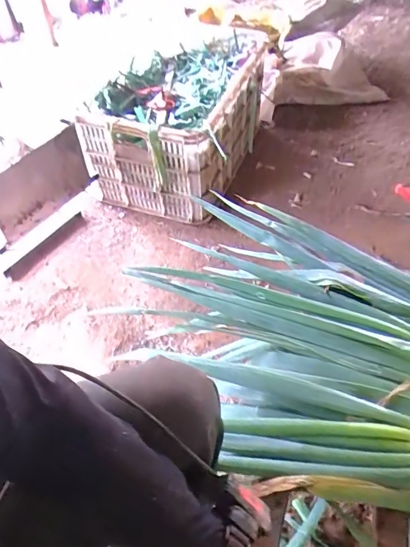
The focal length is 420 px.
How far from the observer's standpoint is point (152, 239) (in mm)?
1251

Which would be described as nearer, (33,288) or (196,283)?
(196,283)

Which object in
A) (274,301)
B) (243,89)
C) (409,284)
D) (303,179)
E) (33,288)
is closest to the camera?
(274,301)

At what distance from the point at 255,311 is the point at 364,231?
80.6 centimetres

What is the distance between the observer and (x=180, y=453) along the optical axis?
393 mm

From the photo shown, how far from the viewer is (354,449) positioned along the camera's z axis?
1.774 feet

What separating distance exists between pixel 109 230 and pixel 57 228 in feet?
0.59

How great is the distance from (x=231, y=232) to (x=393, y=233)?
20.15 inches

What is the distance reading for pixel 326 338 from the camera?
667mm

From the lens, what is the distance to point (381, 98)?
173.8 cm

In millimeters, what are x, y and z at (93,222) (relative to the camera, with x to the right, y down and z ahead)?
(-354, -161, 1324)

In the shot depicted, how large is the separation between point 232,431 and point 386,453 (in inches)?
7.83

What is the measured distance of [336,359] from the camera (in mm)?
663

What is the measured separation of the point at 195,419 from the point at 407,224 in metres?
1.13

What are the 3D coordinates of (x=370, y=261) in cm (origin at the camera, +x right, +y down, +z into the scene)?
(31.3, -2.3, 79.3)

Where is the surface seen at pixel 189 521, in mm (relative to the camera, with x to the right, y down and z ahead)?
(-13, 213, 359)

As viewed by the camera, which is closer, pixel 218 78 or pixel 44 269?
pixel 44 269

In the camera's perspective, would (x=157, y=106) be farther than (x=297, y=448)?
Yes

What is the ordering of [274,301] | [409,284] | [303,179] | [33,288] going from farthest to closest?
[303,179] → [33,288] → [409,284] → [274,301]

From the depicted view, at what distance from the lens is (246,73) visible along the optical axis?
1268 millimetres

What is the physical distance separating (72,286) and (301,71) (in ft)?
4.16

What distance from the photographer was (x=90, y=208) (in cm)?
134.4

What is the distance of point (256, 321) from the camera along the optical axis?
0.70m
